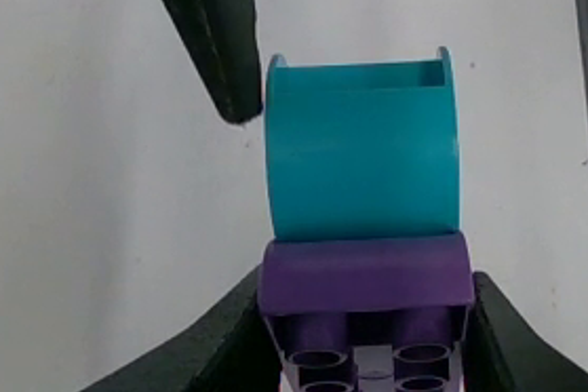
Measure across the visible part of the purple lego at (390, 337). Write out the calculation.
Physical size: about 2.8 cm
Edge pixels: (274, 343), (461, 334)
Size in the image = sqrt((461 - 274)^2 + (343 - 334)^2) = 187 px
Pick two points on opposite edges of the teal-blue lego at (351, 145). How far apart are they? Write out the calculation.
Physical size: about 3.1 cm
Edge pixels: (266, 149), (455, 142)
Size in the image = sqrt((455 - 266)^2 + (149 - 142)^2) = 189 px
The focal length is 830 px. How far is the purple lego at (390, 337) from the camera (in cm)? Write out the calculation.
Depth = focal length * physical size / size in the image = 830 * 2.8 / 187 = 12.4 cm
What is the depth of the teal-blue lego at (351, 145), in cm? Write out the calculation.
Depth = focal length * physical size / size in the image = 830 * 3.1 / 189 = 13.6 cm
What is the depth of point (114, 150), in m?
0.359
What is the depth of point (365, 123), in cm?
13.4
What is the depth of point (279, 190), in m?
0.136
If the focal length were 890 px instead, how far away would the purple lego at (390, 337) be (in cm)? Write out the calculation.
Depth = focal length * physical size / size in the image = 890 * 2.8 / 187 = 13.3 cm
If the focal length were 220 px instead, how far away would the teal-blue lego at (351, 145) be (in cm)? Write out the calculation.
Depth = focal length * physical size / size in the image = 220 * 3.1 / 189 = 3.6 cm
